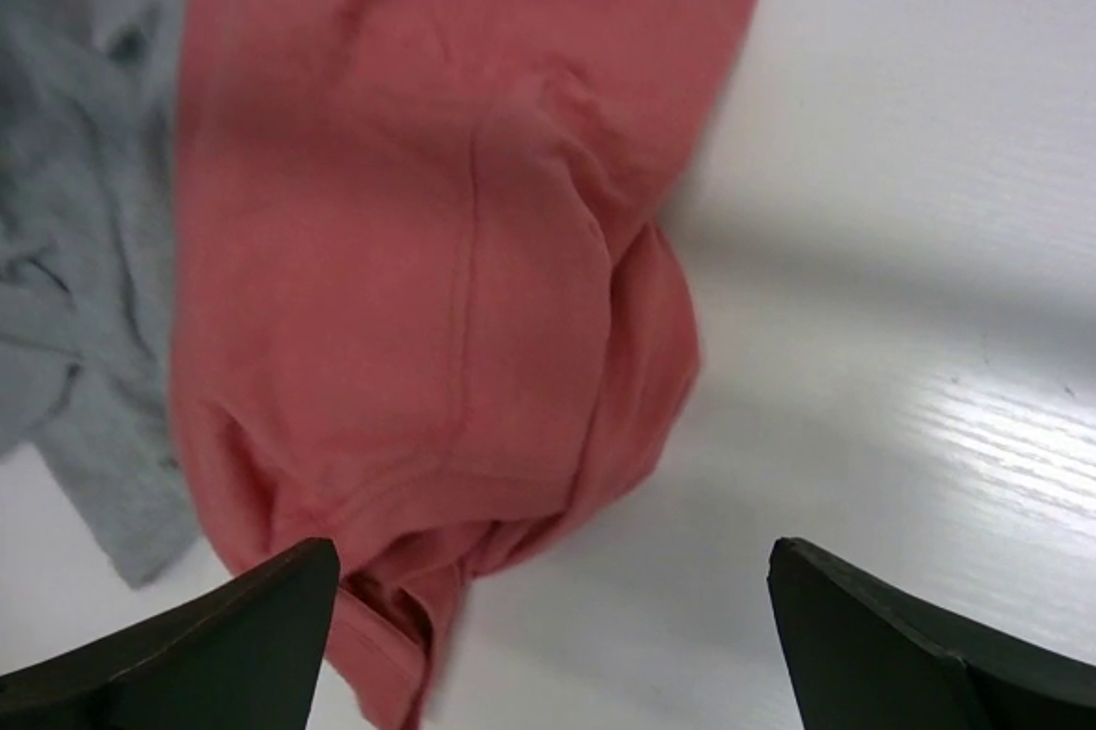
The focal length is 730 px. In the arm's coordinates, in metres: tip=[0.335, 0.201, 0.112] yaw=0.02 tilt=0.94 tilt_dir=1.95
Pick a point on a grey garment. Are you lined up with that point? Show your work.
Grey garment: pixel (67, 76)
Going straight down, the gripper lands at: (701, 506)
Error right in the picture ≈ -0.319 m
Error up in the picture ≈ 0.210 m
Picture right, in the arm's axes = (cos(yaw), sin(yaw)) = (cos(0.02), sin(0.02)) = (1.000, 0.020)
Picture up, in the arm's axes = (-sin(yaw), cos(yaw)) = (-0.020, 1.000)
Move = error right × picture right + error up × picture up = -0.319 × (1.000, 0.020) + 0.210 × (-0.020, 1.000) = (-0.323, 0.204) m
Target = tip + move = (0.335, 0.201) + (-0.323, 0.204) = (0.012, 0.405) m
Length of the move = √((-0.323)² + 0.204²) = 0.382 m
Lined up (within 0.02 m)? 0.382 ≥ 0.02, so no
